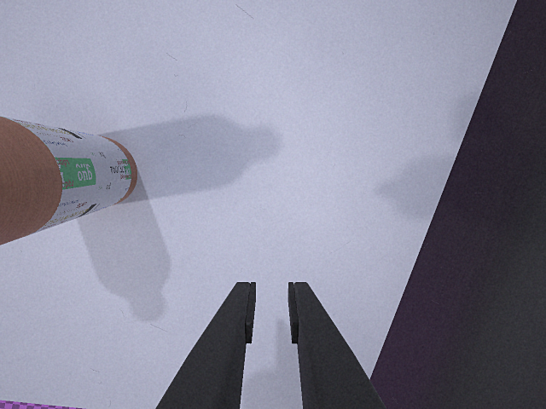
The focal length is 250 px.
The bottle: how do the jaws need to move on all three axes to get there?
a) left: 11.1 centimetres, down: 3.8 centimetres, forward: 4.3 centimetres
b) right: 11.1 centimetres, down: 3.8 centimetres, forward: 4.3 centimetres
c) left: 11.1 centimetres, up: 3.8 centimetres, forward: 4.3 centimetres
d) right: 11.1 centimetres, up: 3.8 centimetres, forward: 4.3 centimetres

c) left: 11.1 centimetres, up: 3.8 centimetres, forward: 4.3 centimetres

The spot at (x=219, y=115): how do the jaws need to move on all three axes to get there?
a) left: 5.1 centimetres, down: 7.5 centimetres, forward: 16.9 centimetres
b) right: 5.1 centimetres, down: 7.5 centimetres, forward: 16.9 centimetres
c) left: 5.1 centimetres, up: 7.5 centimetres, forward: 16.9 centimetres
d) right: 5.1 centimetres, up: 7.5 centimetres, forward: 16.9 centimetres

c) left: 5.1 centimetres, up: 7.5 centimetres, forward: 16.9 centimetres

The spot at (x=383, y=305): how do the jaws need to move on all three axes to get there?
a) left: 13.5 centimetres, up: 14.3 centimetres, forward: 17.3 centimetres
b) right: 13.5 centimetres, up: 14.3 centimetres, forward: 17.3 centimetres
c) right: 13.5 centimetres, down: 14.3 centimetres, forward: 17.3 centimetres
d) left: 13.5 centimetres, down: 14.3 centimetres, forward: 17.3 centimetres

c) right: 13.5 centimetres, down: 14.3 centimetres, forward: 17.3 centimetres

